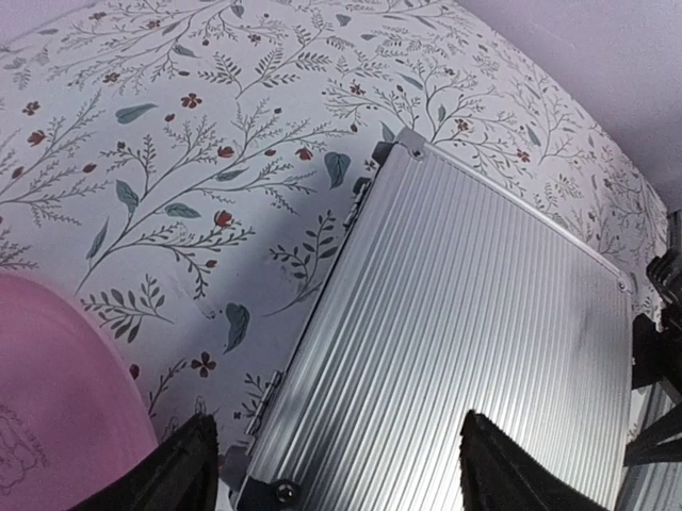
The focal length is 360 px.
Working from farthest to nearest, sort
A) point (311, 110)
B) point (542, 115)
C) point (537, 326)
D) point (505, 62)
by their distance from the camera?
point (505, 62)
point (542, 115)
point (311, 110)
point (537, 326)

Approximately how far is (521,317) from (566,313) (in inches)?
1.50

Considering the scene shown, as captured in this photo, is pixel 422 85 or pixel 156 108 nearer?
pixel 156 108

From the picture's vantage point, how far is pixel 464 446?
91 millimetres

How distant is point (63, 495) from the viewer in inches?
4.62

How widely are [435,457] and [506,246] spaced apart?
0.115m

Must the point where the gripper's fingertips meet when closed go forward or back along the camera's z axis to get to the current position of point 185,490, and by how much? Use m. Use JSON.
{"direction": "back", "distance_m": 0.024}

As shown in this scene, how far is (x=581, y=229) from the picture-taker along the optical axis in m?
0.311

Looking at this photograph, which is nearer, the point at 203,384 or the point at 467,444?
the point at 467,444

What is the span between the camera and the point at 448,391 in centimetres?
13.9

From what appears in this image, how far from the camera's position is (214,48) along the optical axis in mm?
281

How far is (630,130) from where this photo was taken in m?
0.444

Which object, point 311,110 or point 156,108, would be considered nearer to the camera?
point 156,108

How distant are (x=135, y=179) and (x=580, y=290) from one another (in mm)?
288

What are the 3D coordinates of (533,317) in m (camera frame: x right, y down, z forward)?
(0.101, 0.035, 0.168)

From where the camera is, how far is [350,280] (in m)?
0.149

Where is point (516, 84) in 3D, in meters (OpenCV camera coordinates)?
(0.234, -0.218, 0.403)

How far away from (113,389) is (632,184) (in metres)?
0.617

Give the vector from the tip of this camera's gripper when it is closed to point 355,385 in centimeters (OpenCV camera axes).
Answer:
(0.6, -0.1, 3.7)

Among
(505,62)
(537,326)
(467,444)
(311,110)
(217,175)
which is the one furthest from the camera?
(505,62)

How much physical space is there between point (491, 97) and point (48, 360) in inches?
18.00

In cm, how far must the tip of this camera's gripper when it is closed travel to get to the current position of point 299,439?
3.1

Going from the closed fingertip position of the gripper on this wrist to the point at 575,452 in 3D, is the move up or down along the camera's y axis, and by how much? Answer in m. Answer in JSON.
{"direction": "down", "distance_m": 0.053}

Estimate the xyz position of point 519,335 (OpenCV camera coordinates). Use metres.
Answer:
(0.089, 0.042, 0.160)

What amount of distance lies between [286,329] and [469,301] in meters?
0.098

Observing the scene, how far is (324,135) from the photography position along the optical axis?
265 millimetres

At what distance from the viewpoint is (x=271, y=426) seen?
0.117 metres
